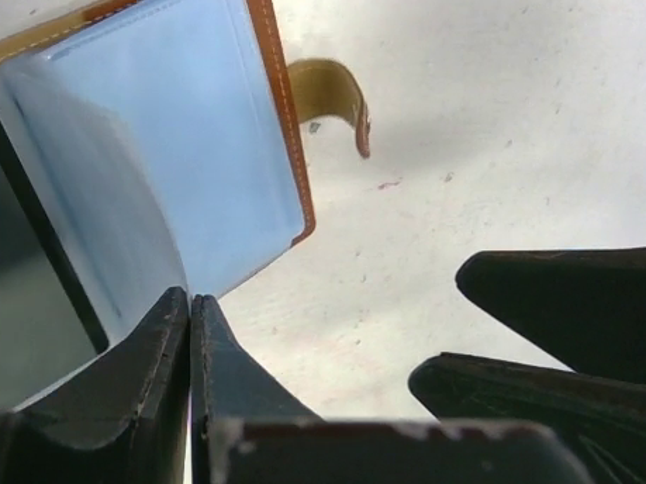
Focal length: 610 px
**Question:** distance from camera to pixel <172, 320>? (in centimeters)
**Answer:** 11.7

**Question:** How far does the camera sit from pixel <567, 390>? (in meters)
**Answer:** 0.139

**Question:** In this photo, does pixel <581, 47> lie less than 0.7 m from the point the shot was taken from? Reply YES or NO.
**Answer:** YES

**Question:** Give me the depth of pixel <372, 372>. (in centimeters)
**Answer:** 32.9

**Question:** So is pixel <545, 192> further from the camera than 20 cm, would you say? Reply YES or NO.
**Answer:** YES

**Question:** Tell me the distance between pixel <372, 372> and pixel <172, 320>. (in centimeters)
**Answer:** 22.5

